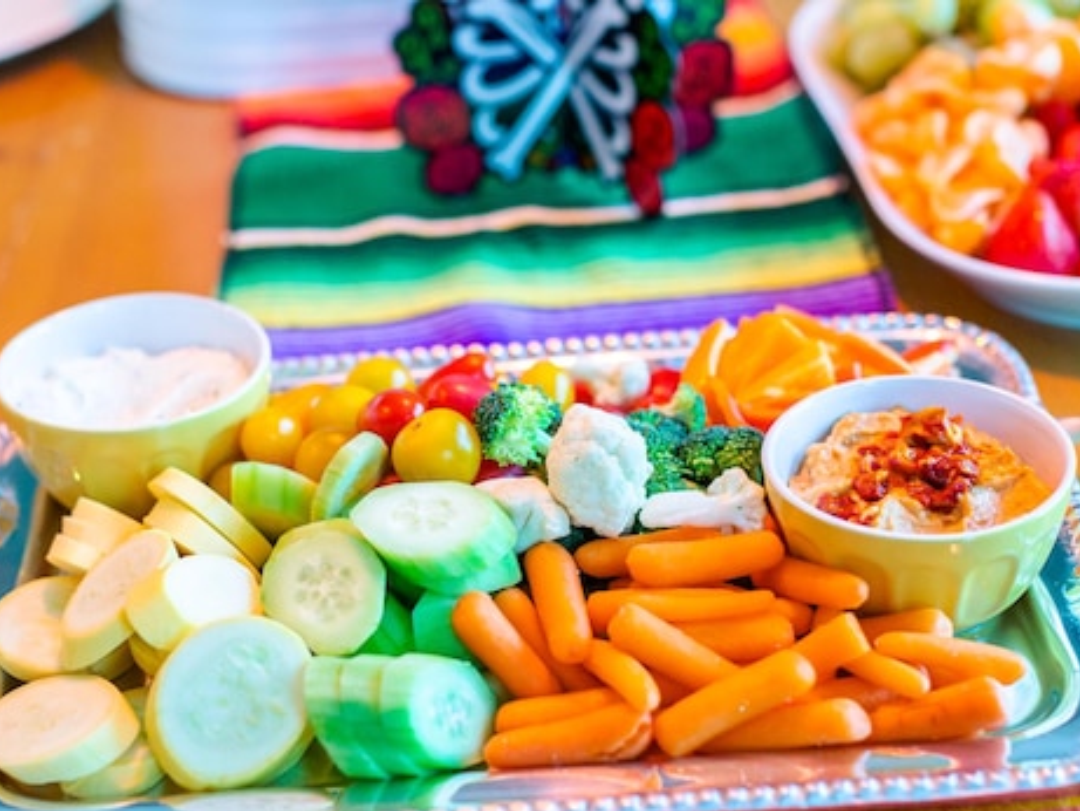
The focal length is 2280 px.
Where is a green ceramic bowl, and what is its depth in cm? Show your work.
Location: (926, 556)
Edge pixels: (764, 467), (1057, 528)
Size in pixels = √((1057 - 764)² + (528 - 467)²) = 299 px
Real size ≈ 9.1 cm
Depth = focal length × real size / size in pixels = 2280 × 9.1 / 299 = 69.4 cm
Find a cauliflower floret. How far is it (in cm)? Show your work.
Location: (598, 469)
Edge pixels: (582, 404), (614, 535)
Size in pixels = √((614 - 582)² + (535 - 404)²) = 135 px
Real size ≈ 4.2 cm
Depth = focal length × real size / size in pixels = 2280 × 4.2 / 135 = 70.9 cm
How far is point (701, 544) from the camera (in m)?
0.704
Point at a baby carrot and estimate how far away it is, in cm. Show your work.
Location: (678, 603)
Edge pixels: (586, 605), (771, 601)
Size in pixels = √((771 - 586)² + (605 - 601)²) = 185 px
Real size ≈ 5.6 cm
Depth = focal length × real size / size in pixels = 2280 × 5.6 / 185 = 69.0 cm
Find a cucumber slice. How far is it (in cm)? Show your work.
Location: (230, 704)
Edge pixels: (179, 784), (282, 624)
Size in pixels = √((282 - 179)² + (784 - 624)²) = 190 px
Real size ≈ 5.6 cm
Depth = focal length × real size / size in pixels = 2280 × 5.6 / 190 = 67.2 cm
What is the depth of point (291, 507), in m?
0.739
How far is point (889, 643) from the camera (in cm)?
67.7
